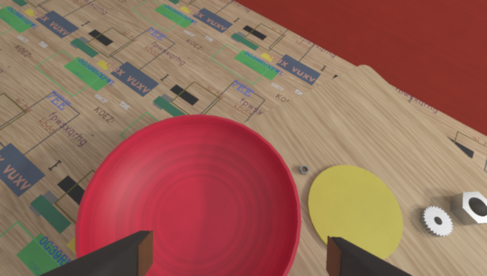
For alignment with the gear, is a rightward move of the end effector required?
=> yep
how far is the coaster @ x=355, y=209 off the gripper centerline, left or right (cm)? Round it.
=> right 12cm
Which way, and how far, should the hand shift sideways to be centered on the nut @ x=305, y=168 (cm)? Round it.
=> right 7cm
